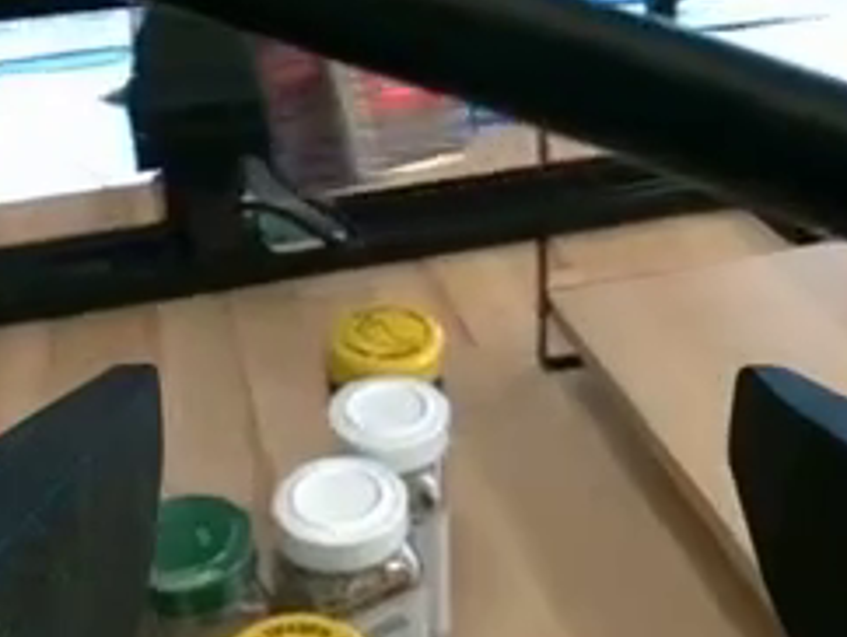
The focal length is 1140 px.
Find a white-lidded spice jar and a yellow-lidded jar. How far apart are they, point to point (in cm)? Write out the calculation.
White-lidded spice jar: pixel (351, 579), depth ~ 36.2 cm
Yellow-lidded jar: pixel (383, 334), depth ~ 45.8 cm
Difference across the image ~ 7.0 cm
Depth difference = 45.8 - 36.2 = 9.6 cm
Straight-line distance = sqrt(difference across the image**2 + depth difference**2) = sqrt(7.0**2 + 9.6**2) = 11.9 cm
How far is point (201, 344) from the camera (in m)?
0.665
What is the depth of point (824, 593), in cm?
8.9
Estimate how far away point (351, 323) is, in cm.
46.7
